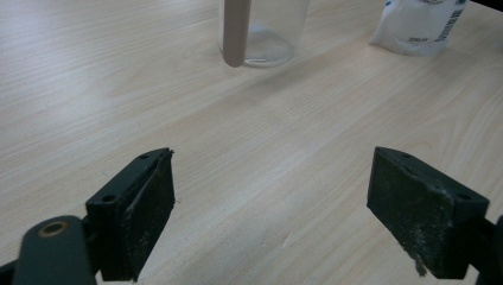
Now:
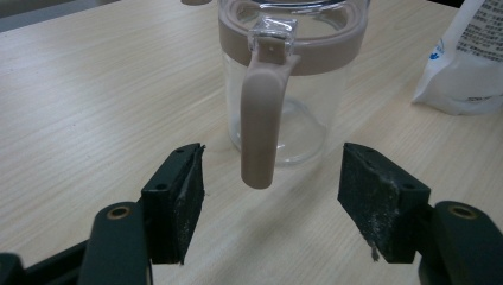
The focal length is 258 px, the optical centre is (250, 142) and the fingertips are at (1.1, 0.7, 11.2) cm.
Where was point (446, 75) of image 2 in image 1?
[394, 16]
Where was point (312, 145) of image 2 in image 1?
[281, 58]
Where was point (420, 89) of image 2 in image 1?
[376, 31]
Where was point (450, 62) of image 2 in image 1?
[397, 5]
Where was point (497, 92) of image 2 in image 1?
[431, 34]
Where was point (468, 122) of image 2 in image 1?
[408, 60]
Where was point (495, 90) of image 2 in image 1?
[429, 33]
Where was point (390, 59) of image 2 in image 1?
[361, 15]
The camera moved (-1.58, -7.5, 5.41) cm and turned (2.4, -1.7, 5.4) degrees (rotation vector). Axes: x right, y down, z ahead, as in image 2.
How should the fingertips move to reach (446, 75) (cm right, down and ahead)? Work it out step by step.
Same point in image 1: (394, 16)
Lens distortion: small
Without the rotation = (394, 16) rotated by (-2.4, 1.7, -5.4) degrees = (389, 14)
Disparity in y = 14 - 75 = -61 px
Pixels from centre = 14 - 142 = -128 px
Depth = (focal length * move down - pixels from centre * move ahead) / disparity = (258 * (-7.5) - (-128) * 5.41) / (-61) = (-1935 - (-692.48)) / (-61) = -1242.52 / (-61) = 20.4 cm
Right of the camera: about 15.7 cm
Down from the camera: about -5.4 cm
From the fingertips = (right, down, depth) - fingertips = (15.7, -5.4, 20.4) - (1.1, 0.7, 11.2) = (14.6, -6.1, 9.2) cm
Would the fingertips close on that exact spot? no
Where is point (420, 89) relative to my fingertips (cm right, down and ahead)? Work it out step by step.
Same point in image 1: (376, 31)
Lens distortion: small
Without the rotation = (376, 31) rotated by (-2.4, 1.7, -5.4) degrees = (373, 31)
Disparity in y = 31 - 89 = -58 px
Pixels from centre = 31 - 142 = -111 px
Depth = (focal length * move down - pixels from centre * move ahead) / disparity = (258 * (-7.5) - (-111) * 5.41) / (-58) = (-1935 - (-600.51)) / (-58) = -1334.49 / (-58) = 23.0 cm
Right of the camera: about 15.3 cm
Down from the camera: about -4.7 cm
From the fingertips = (right, down, depth) - fingertips = (15.3, -4.7, 23.0) - (1.1, 0.7, 11.2) = (14.2, -5.4, 11.8) cm
Would the fingertips close on that exact spot? no
